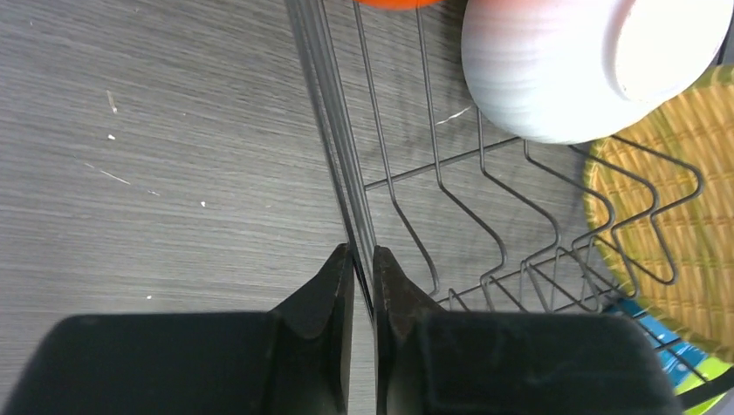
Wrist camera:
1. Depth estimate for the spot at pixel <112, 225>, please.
roughly 0.208 m
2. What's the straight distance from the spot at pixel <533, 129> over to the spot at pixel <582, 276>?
roughly 0.224 m
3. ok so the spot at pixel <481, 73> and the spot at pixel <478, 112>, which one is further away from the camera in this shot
the spot at pixel <478, 112>
